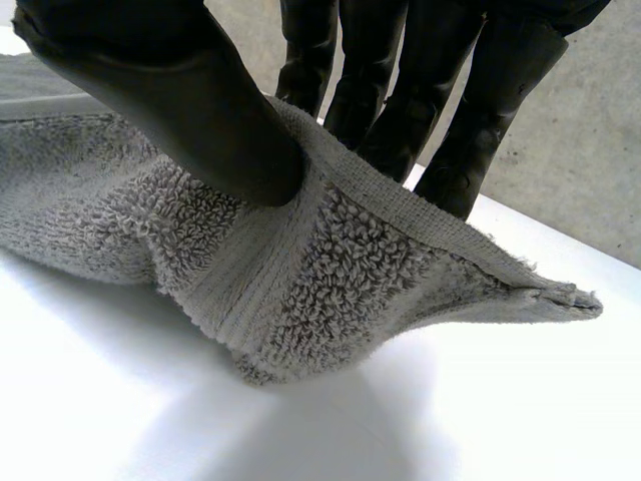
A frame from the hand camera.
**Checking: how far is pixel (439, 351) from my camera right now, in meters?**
approx. 0.29 m

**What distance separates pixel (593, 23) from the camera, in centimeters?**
approx. 51 cm

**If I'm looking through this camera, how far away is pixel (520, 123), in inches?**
approx. 23 in

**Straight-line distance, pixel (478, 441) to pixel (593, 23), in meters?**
approx. 0.56 m

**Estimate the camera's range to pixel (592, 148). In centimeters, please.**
approx. 55 cm

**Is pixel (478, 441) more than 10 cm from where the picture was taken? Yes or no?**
yes

